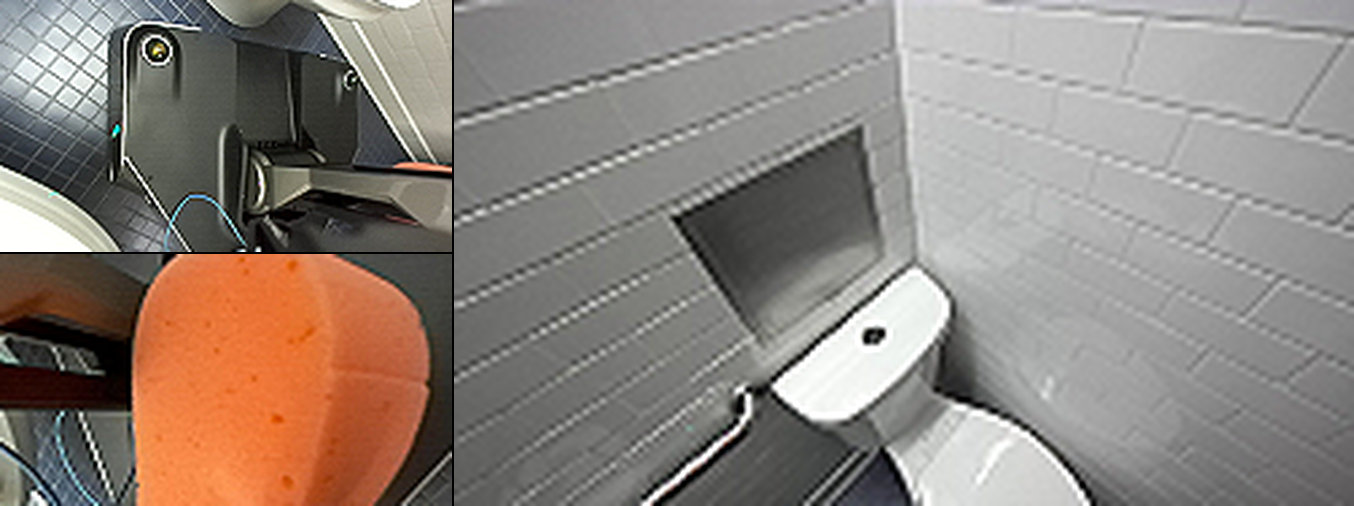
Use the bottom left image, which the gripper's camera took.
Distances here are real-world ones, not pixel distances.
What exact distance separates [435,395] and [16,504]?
611mm

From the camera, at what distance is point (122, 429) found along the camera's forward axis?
0.476 m

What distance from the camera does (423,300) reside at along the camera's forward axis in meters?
0.325

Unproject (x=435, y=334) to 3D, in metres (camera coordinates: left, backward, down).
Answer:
(-0.203, -0.321, -0.044)

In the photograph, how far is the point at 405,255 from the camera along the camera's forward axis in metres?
0.333

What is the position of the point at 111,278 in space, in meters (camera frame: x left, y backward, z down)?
(0.058, -0.168, -0.052)

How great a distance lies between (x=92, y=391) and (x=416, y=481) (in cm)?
32.1

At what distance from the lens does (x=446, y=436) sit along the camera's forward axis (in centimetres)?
31.8

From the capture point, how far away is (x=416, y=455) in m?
0.328

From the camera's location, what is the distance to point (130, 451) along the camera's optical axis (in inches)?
18.48

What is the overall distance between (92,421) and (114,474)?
8.7 centimetres

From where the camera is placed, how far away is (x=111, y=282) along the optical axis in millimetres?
168

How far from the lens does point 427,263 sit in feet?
1.064

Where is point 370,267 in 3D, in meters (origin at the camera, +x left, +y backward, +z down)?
(-0.147, -0.337, -0.114)

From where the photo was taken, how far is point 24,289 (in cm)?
13.0

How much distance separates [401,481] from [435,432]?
5.9cm
